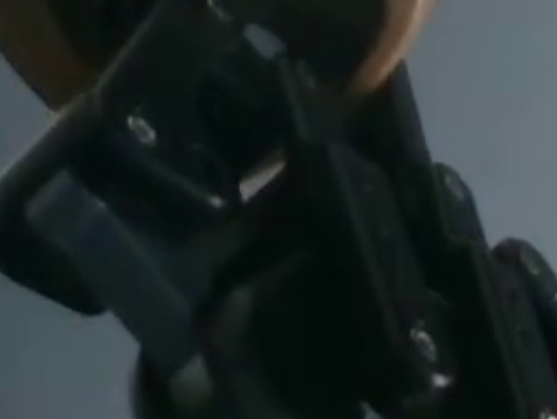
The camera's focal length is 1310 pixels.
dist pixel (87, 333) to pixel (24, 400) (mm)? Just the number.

111

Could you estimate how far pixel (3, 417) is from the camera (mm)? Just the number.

1364

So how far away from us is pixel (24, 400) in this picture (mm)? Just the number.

1352

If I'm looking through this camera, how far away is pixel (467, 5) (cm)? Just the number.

113

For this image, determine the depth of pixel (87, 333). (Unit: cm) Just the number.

131

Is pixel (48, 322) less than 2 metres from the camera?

Yes.

